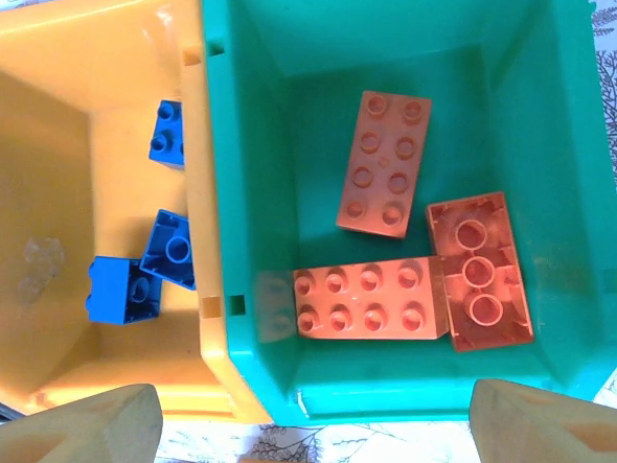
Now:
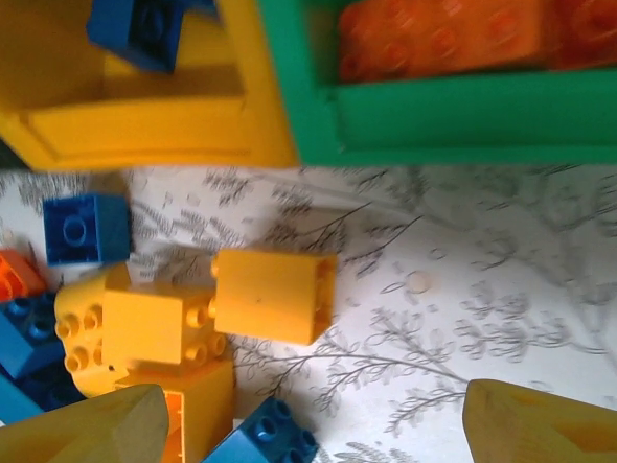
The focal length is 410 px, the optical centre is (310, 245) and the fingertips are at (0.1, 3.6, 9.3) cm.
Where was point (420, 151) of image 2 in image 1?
[372, 417]
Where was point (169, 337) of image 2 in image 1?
out of view
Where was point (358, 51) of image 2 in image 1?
[310, 313]
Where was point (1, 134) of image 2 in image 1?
[18, 410]
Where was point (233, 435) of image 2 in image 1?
out of view
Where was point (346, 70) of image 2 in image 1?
[303, 327]
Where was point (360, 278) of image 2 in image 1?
out of view
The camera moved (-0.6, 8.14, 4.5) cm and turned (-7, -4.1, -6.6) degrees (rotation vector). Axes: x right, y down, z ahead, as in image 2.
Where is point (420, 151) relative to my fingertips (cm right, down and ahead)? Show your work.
Match in image 1: (372, 417)
Lens distortion: small
Without the rotation = (372, 417) rotated by (7, 4.1, 6.6) degrees = (382, 370)
Disparity in y = 370 - 151 = 219 px
Pixels from centre = 370 - 245 = 125 px
Depth = (focal length * move down - pixels from centre * move ahead) / disparity = (410 * 8.14 - 125 * 4.5) / 219 = (3337.4 - 562.5) / 219 = 2774.9 / 219 = 12.7 cm
Right of the camera = (x - centre x) * depth / focal length = (420 - 310) * 12.7 / 410 = 3.4 cm
Down from the camera = (y - centre y) * depth / focal length = (151 - 245) * 12.7 / 410 = -2.9 cm
From the fingertips = (right, down, depth) - fingertips = (3.4, -2.9, 12.7) - (0.1, 3.6, 9.3) = (3.3, -6.5, 3.4) cm
Between the fingers? no
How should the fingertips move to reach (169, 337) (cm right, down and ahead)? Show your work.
Match in image 1: out of view, so can't triangulate
Estimated depth: about 16.0 cm
Right of the camera = (x - centre x) * depth / focal length = (169 - 310) * 16.0 / 410 = -5.5 cm
Down from the camera = (y - centre y) * depth / focal length = (337 - 245) * 16.0 / 410 = 3.6 cm
From the fingertips = (right, down, depth) - fingertips = (-5.5, 3.6, 16.0) - (0.1, 3.6, 9.3) = (-5.6, 0.0, 6.7) cm
Between the fingers? no
